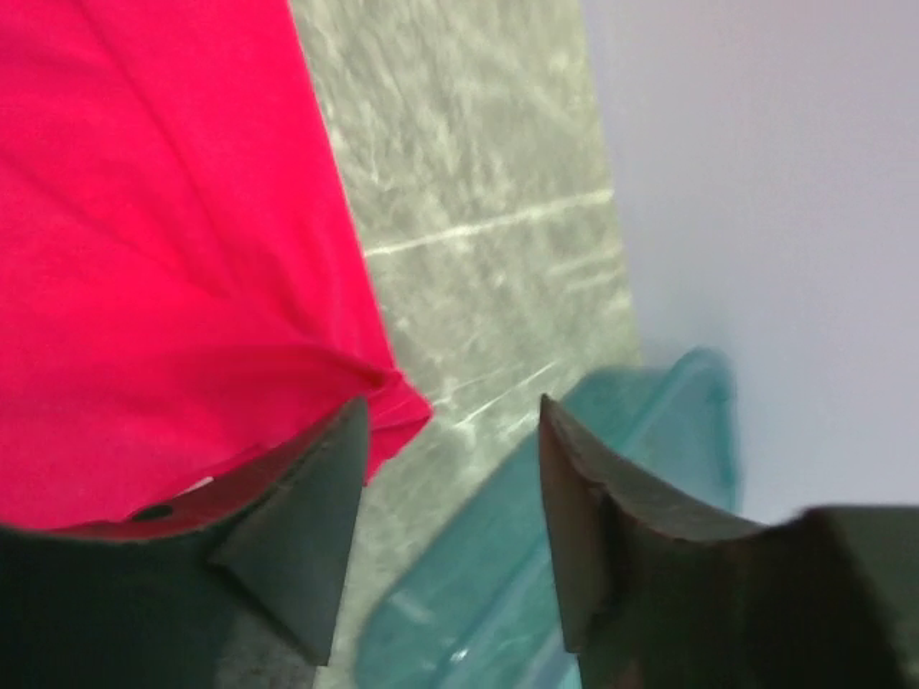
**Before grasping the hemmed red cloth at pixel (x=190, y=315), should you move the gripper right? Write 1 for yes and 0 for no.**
0

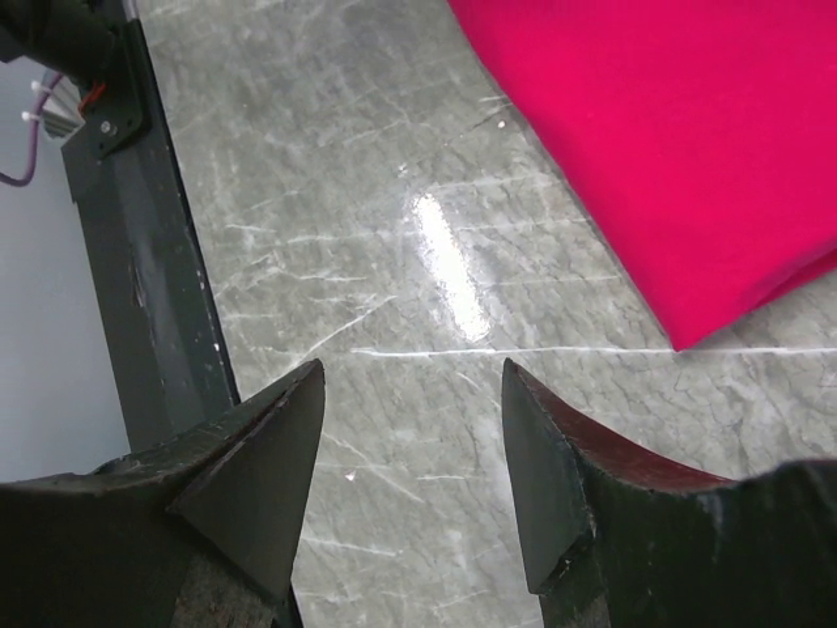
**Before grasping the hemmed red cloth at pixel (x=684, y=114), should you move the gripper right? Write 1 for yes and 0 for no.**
1

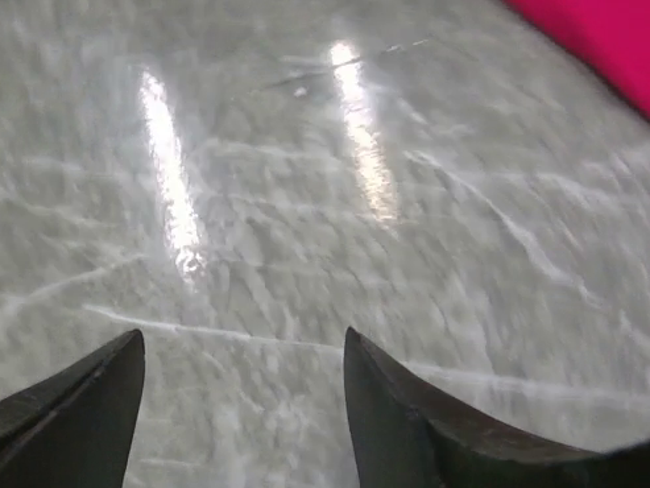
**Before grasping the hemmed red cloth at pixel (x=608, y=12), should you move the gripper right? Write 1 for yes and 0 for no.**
1

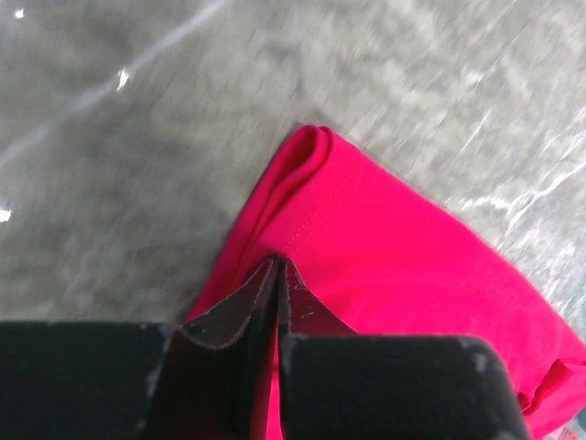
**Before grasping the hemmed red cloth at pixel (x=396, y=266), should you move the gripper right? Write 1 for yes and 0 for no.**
1

